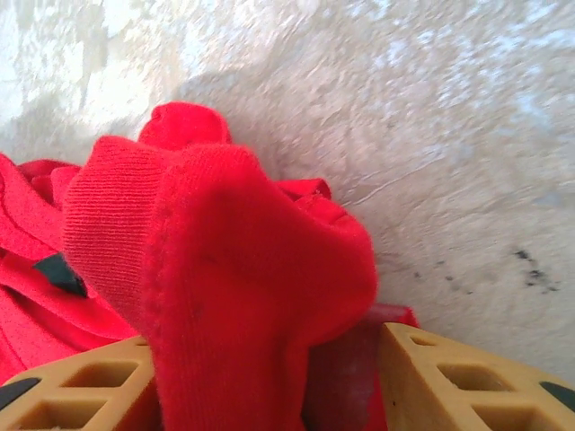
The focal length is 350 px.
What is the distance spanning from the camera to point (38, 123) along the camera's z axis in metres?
0.182

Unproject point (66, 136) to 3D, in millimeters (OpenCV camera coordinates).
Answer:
(-106, -37, 170)

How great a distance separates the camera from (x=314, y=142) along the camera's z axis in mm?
103

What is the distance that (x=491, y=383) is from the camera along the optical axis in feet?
0.220

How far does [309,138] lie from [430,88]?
35 millimetres

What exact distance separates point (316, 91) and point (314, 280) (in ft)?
0.193

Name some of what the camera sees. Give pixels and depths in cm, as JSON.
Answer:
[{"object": "cloth", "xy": [225, 269], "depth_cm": 5.8}]

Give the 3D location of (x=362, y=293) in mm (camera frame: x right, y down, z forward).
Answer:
(16, 17, 73)

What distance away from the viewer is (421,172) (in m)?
0.089

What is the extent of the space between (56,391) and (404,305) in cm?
8.0

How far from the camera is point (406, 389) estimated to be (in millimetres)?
71

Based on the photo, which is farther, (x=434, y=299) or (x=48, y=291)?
(x=48, y=291)

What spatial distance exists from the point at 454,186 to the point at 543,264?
25 mm

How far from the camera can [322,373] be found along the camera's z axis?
90 mm

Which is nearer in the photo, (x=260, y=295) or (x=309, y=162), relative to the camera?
(x=260, y=295)

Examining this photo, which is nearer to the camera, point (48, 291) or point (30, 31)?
point (48, 291)

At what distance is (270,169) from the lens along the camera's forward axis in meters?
0.112

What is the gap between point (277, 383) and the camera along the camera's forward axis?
0.229 ft
